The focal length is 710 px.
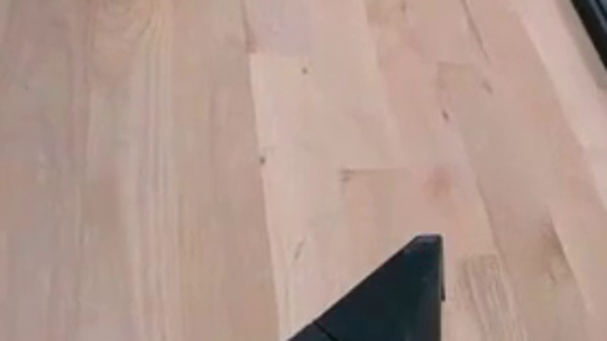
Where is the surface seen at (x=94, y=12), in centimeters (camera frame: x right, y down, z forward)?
(-12.9, -10.2, 48.5)

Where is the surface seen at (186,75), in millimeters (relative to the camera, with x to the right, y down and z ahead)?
(-70, -60, 468)

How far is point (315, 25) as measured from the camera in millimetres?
521

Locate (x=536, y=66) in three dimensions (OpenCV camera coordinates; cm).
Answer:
(18.8, -8.4, 54.6)

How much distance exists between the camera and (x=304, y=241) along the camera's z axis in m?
0.410

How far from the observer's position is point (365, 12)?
21.34 inches

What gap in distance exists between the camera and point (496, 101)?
1.676 feet

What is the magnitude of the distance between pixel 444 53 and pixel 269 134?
0.538ft

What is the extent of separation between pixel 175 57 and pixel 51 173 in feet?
0.365

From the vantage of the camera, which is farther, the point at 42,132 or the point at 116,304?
the point at 42,132

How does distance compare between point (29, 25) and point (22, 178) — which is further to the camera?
point (29, 25)

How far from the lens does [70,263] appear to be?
37.9cm

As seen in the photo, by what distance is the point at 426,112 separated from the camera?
0.491m

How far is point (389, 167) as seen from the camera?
454mm

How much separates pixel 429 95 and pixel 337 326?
44.1 centimetres

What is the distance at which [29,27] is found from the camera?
0.466 meters

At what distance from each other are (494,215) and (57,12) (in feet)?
0.996

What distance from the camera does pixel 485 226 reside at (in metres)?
0.440

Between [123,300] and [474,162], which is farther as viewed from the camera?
[474,162]

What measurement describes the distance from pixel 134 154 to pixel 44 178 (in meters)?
0.046

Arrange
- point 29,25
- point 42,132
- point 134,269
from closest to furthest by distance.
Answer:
point 134,269, point 42,132, point 29,25

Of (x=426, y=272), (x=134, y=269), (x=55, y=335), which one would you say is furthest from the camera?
(x=134, y=269)

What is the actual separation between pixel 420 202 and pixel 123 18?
22.6 cm
